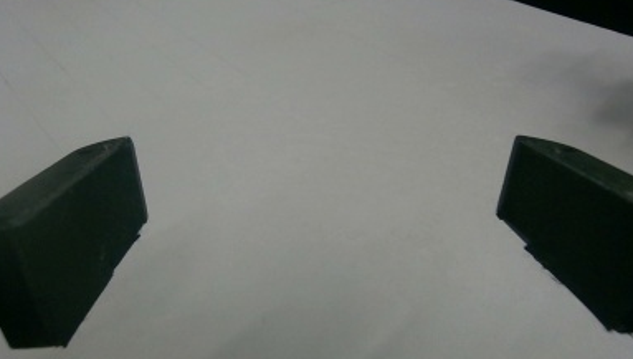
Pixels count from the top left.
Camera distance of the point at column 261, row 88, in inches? 9.2
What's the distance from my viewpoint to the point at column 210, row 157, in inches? 7.1
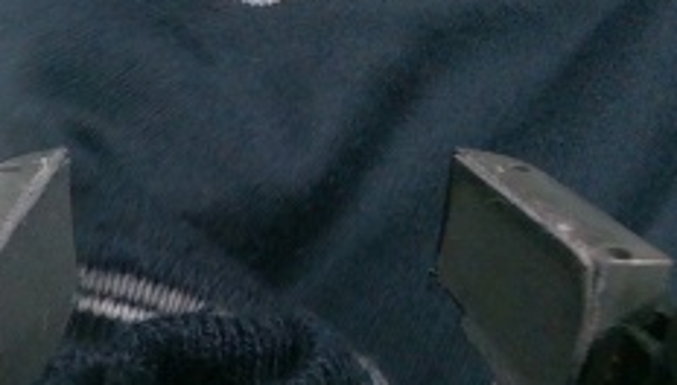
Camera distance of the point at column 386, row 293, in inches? 5.9
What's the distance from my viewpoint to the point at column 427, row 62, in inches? 7.5
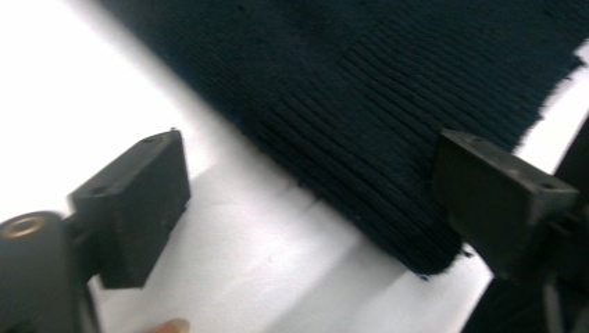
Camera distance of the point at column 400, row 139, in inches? 4.8
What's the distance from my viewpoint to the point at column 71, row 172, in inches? 4.1
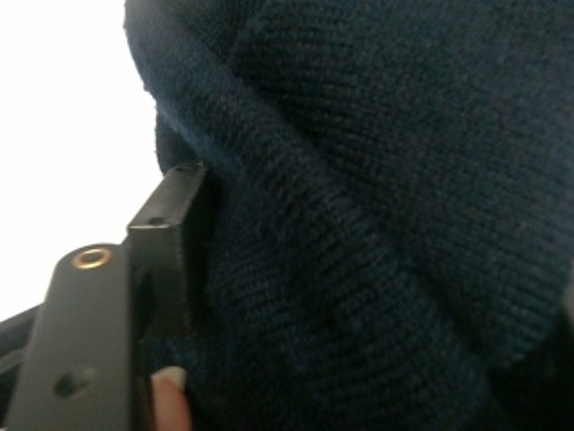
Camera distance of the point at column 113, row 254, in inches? 3.1
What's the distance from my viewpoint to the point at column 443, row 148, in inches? 2.9
